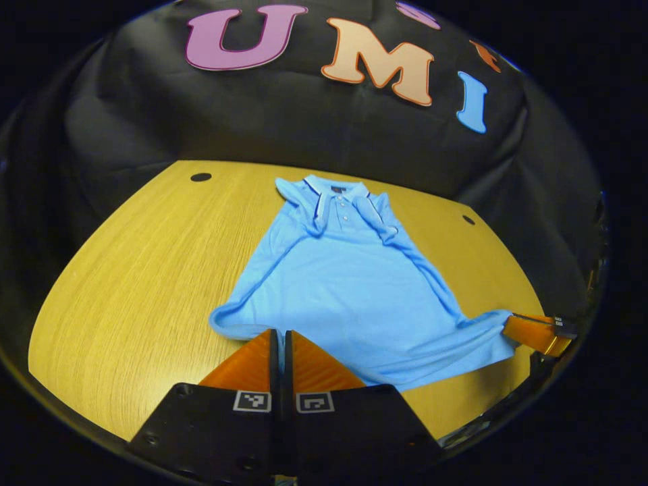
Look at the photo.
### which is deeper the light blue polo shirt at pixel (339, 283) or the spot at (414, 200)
The spot at (414, 200).

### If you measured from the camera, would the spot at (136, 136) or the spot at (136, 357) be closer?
The spot at (136, 357).

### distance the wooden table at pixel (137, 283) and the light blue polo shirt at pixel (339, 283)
28.0 cm.

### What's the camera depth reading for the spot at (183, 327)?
18.4 cm.

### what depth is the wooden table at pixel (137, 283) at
20.1 cm.

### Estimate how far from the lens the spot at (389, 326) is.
25.3 cm.

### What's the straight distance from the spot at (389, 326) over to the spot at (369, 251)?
15.1 cm.

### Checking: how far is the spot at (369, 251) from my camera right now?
36.1 cm.

